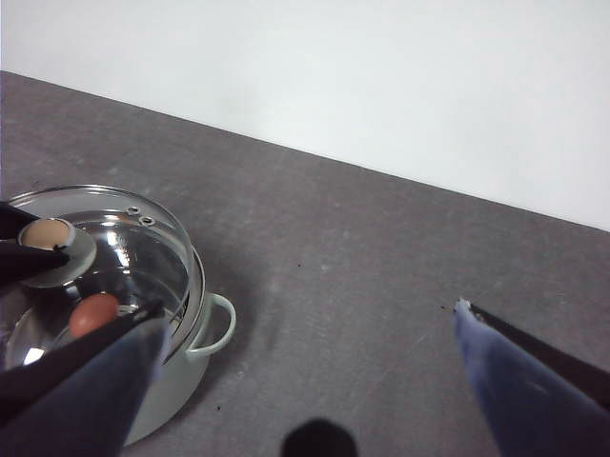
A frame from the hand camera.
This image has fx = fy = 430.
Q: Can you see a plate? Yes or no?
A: no
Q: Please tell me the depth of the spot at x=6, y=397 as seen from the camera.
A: I'd estimate 7.1 centimetres.
